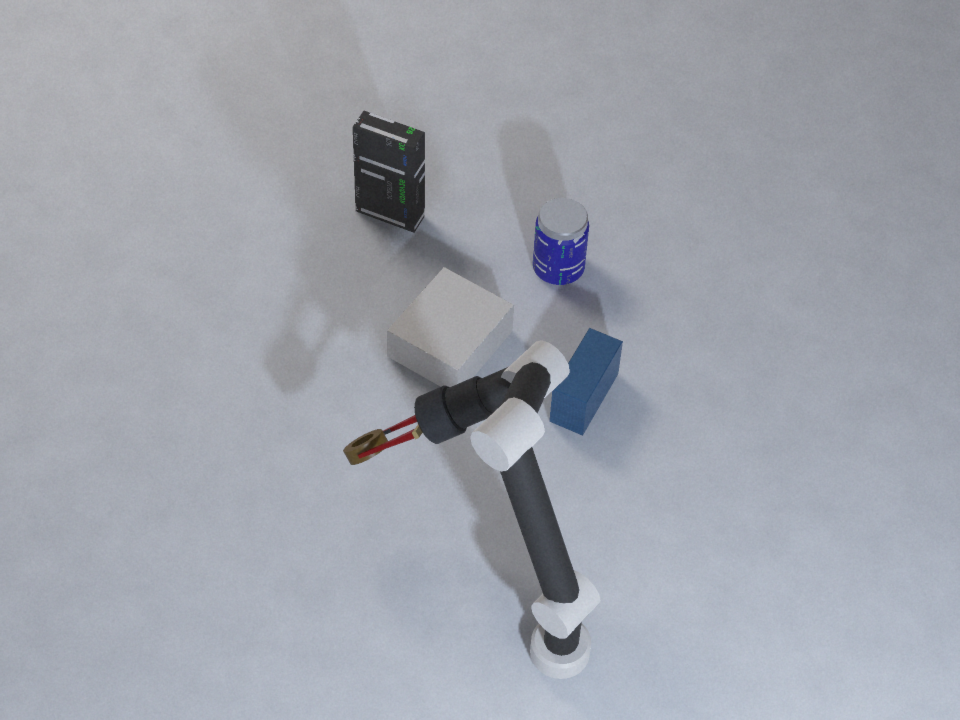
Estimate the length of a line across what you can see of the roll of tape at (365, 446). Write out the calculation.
Actual size ≈ 5.3 cm
Endpoints: (347, 456), (385, 437)
Size in the image = √((385 - 347)² + (456 - 437)²) = 42 px
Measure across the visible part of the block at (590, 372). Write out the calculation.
Actual size ≈ 13.7 cm
Endpoints: (560, 425), (611, 337)
Size in the image = √((611 - 560)² + (425 - 337)²) = 102 px
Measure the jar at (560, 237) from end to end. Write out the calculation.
Actual size ≈ 12.6 cm
Endpoints: (557, 284), (564, 198)
Size in the image = √((564 - 557)² + (284 - 198)²) = 86 px
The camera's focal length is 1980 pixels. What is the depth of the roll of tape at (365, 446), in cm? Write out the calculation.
Depth = focal length × actual size / size in the image = 1980 × 5.3 / 42 = 249.9 cm
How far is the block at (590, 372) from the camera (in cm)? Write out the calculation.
Depth = focal length × actual size / size in the image = 1980 × 13.7 / 102 = 265.9 cm
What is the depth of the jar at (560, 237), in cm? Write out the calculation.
Depth = focal length × actual size / size in the image = 1980 × 12.6 / 86 = 290.1 cm
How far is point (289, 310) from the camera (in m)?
2.786
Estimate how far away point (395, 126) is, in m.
2.755
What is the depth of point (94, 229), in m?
2.865
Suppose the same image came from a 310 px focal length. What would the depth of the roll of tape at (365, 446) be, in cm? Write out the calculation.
Depth = focal length × actual size / size in the image = 310 × 5.3 / 42 = 39.1 cm
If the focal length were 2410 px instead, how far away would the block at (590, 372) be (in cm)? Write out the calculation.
Depth = focal length × actual size / size in the image = 2410 × 13.7 / 102 = 323.7 cm
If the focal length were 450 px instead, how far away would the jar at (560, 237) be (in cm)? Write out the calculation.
Depth = focal length × actual size / size in the image = 450 × 12.6 / 86 = 65.9 cm
